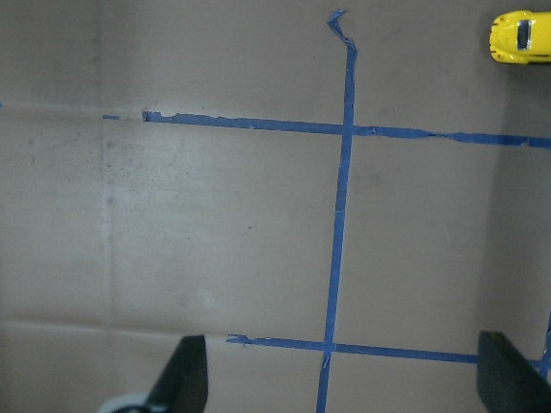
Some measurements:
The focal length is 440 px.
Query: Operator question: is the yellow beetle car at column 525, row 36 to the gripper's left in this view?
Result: nope
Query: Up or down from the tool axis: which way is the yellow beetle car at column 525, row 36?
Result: up
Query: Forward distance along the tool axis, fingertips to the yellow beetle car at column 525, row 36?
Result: 245 millimeters
